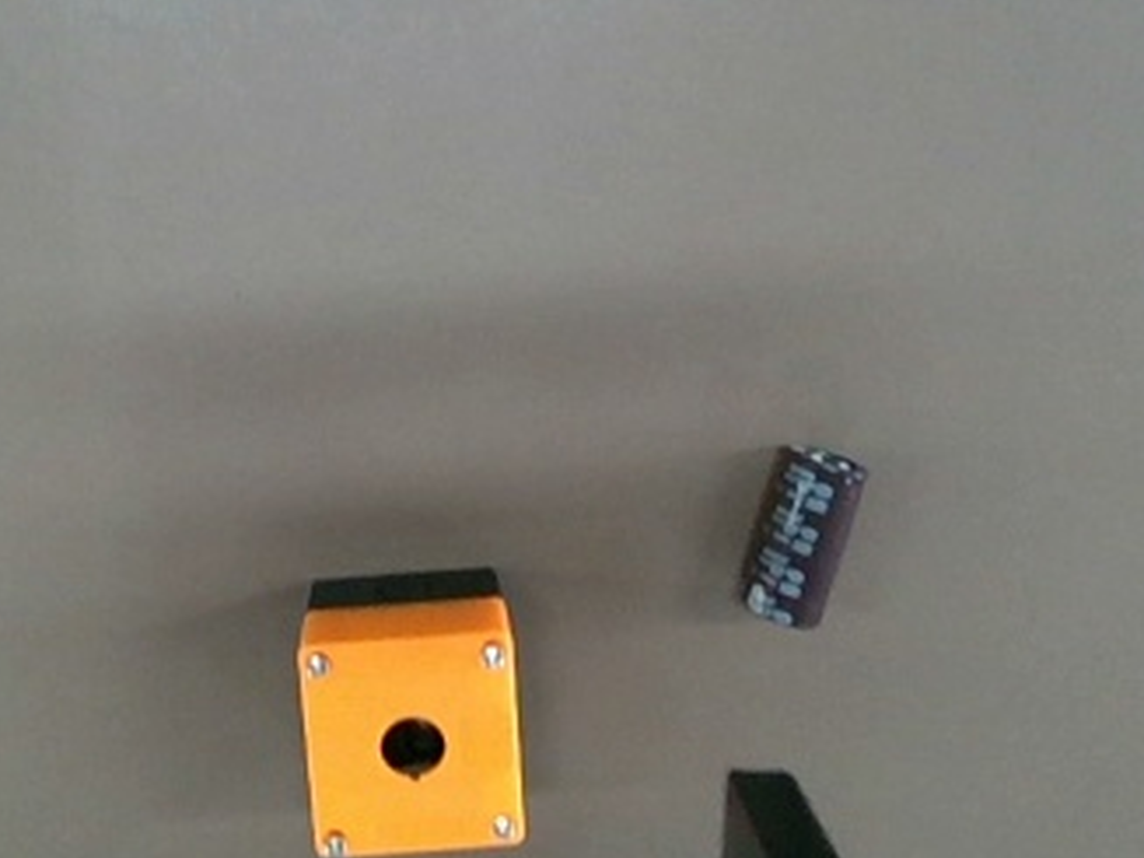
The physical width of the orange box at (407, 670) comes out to 7.1 centimetres.
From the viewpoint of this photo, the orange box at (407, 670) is 45.6 centimetres away.
